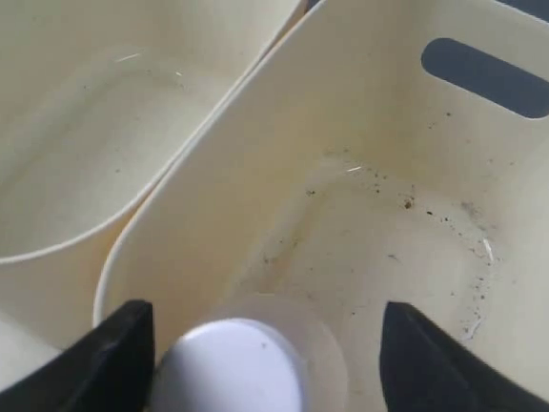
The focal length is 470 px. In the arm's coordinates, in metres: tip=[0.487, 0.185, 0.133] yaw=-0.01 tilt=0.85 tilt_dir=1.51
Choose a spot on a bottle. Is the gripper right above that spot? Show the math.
Bottle: pixel (228, 385)
Where the gripper would land: (249, 401)
Gap right in the picture ≈ -0.010 m
Gap up in the picture ≈ -0.014 m, after correcting for the viewing angle (in raw pixels, the point is above the landing spot)
Picture right, in the arm's axes = (cos(yaw), sin(yaw)) = (cos(-0.01), sin(-0.01)) = (1.000, -0.010)
Picture up, in the arm's axes = (-sin(yaw), cos(yaw)) = (0.010, 1.000)
Move = gap right × picture right + gap up × picture up = -0.010 × (1.000, -0.010) + (-0.014) × (0.010, 1.000) = (-0.010, -0.014) m
Goal = tip + move = (0.487, 0.185) + (-0.010, -0.014) = (0.477, 0.171) m
Distance to move = √((-0.010)² + (-0.014)²) = 0.017 m
Lined up (within 0.02 m)? 0.017 < 0.02, so yes
